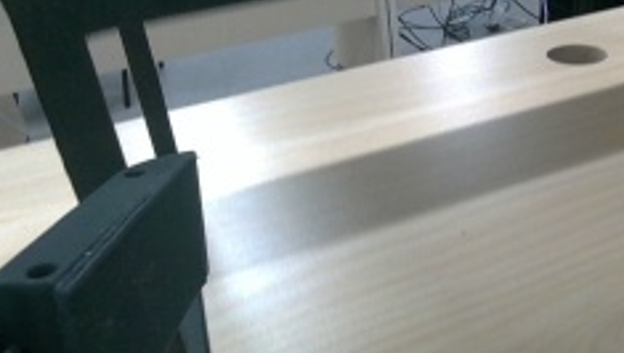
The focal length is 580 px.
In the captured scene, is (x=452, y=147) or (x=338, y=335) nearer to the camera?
(x=338, y=335)

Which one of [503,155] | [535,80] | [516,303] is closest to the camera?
[516,303]

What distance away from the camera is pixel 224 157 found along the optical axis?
0.328m

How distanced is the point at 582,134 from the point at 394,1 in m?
1.268

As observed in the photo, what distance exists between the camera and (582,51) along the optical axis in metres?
0.405

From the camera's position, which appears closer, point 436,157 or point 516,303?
point 516,303

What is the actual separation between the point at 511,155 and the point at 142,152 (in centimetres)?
21.3

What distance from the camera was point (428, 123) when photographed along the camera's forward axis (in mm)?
328

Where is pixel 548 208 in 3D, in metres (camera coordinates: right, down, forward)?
(0.101, 0.014, 0.236)

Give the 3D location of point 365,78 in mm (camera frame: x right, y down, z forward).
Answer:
(39, -71, 413)

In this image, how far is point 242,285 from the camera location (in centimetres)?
22.6

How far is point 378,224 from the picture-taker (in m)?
0.246

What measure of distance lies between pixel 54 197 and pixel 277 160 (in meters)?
0.119

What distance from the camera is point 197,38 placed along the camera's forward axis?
4.428 feet

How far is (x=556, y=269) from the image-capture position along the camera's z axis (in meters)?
0.203

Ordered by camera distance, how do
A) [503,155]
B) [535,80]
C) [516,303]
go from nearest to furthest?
1. [516,303]
2. [503,155]
3. [535,80]

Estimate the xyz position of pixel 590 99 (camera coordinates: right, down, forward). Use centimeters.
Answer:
(16.8, -4.6, 32.6)

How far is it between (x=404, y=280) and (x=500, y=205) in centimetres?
6.2

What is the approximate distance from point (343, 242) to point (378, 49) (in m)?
1.365

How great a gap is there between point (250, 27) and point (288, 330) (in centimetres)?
125.2

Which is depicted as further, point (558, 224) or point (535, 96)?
point (535, 96)

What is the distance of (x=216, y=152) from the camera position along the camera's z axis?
33.6 centimetres

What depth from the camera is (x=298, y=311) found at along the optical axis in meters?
0.207
